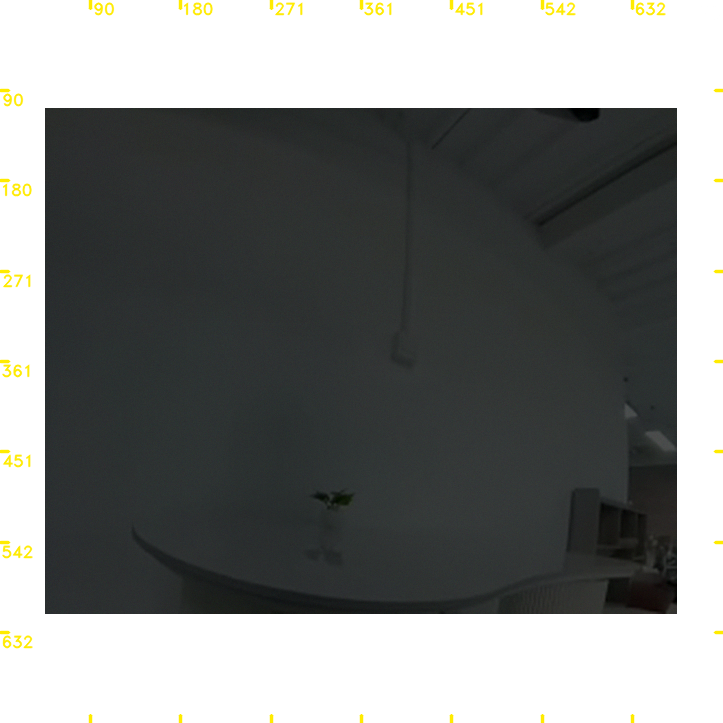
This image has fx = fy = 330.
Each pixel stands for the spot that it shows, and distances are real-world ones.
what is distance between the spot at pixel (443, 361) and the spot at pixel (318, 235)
About 23.3 inches.
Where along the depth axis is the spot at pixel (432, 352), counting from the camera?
About 45.3 inches.
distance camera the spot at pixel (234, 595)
About 7.2 inches.
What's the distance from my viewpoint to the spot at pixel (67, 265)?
About 26.2 inches.
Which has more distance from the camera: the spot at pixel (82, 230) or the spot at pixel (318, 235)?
The spot at pixel (318, 235).
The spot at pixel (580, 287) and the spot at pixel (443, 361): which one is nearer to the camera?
The spot at pixel (443, 361).
